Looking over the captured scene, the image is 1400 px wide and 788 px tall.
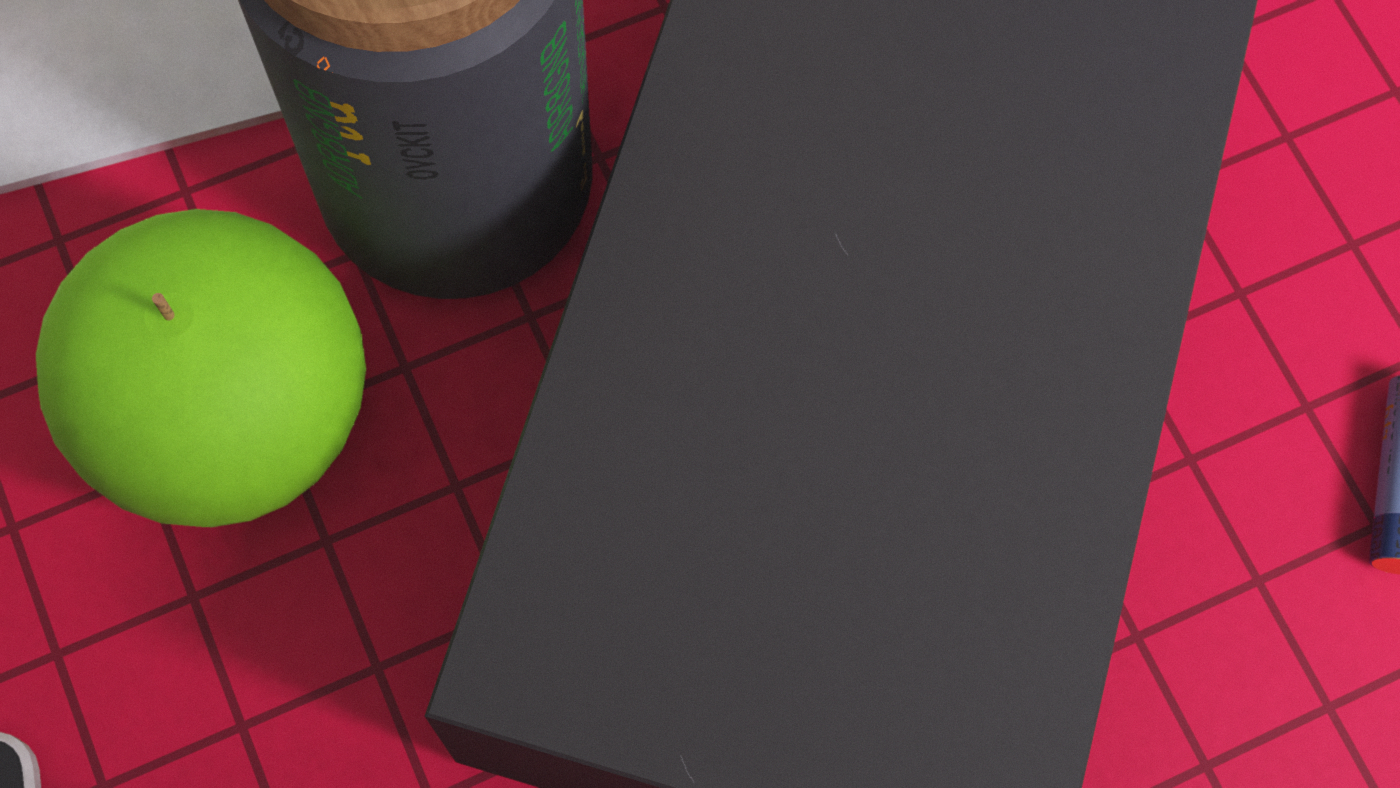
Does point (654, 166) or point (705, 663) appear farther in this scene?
point (654, 166)

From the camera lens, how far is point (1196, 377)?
0.493m

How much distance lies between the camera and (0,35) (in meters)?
0.511

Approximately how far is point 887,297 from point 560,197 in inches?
3.64

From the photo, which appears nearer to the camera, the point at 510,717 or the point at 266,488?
the point at 510,717

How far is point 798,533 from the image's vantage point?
1.324ft

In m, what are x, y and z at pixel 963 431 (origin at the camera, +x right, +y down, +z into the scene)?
(0.058, 0.008, 0.412)

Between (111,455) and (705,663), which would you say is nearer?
(705,663)

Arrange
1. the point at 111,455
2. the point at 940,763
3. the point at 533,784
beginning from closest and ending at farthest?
the point at 940,763 < the point at 111,455 < the point at 533,784

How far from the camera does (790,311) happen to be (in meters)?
0.420

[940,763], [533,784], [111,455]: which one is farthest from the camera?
[533,784]

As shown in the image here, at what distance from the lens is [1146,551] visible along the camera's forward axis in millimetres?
477

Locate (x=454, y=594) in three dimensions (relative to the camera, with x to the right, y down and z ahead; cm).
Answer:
(-6.1, 5.0, 46.9)

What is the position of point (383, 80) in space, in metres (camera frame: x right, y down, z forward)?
(-0.064, -0.063, 0.377)

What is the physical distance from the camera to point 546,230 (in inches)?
18.63

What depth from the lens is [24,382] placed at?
48.3cm

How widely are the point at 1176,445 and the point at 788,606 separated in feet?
0.462

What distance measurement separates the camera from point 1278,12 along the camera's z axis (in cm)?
53.0

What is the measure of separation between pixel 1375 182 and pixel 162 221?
32.0 cm

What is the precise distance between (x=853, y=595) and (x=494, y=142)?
12.6 cm

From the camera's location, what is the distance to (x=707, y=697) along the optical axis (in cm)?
39.1

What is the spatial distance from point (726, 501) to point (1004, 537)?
0.198ft

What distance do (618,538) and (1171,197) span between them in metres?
0.150
